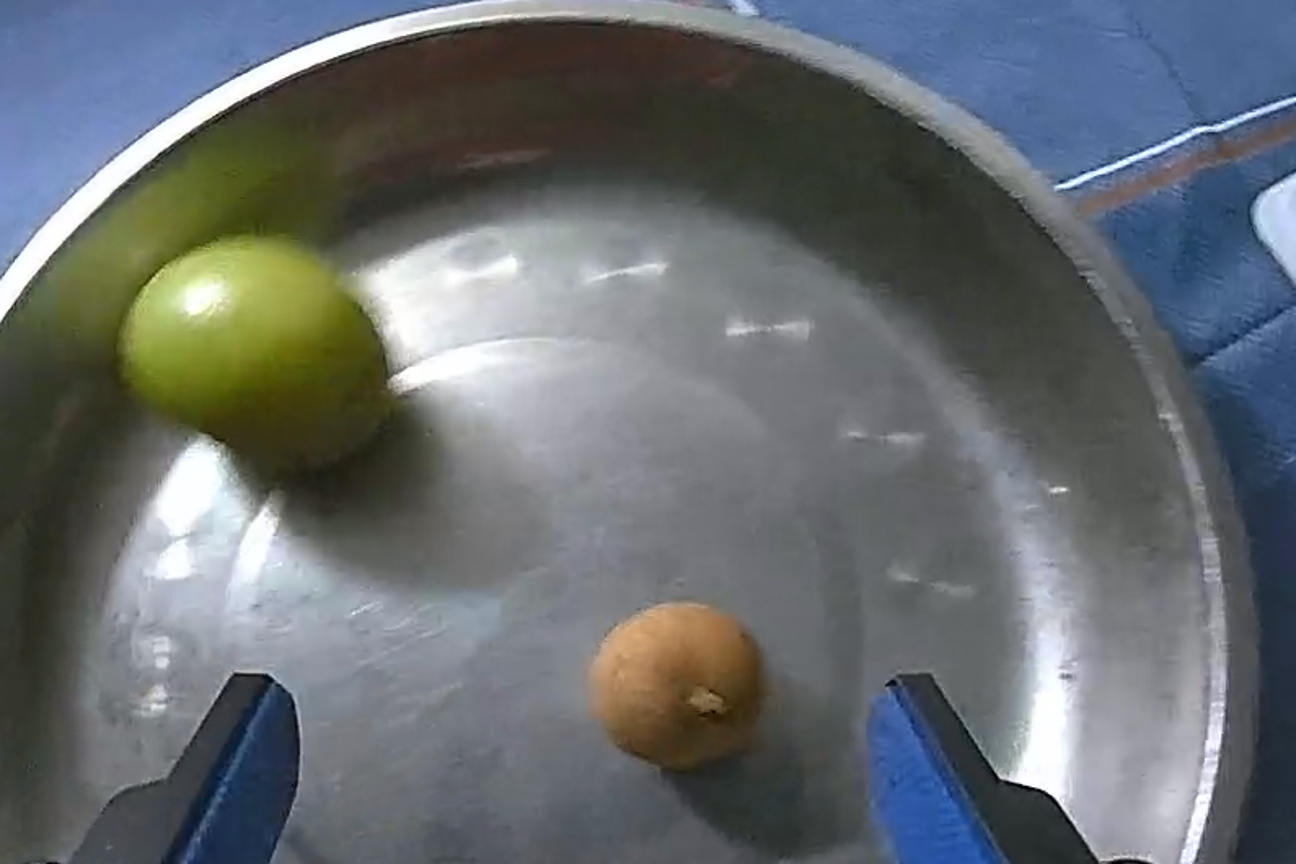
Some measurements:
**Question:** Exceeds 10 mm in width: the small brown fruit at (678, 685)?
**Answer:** yes

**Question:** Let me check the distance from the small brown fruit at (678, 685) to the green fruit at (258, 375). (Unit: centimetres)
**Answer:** 8

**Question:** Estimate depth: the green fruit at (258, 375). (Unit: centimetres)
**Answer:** 16

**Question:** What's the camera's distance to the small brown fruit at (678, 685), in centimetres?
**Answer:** 14

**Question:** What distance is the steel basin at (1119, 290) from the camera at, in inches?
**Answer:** 6

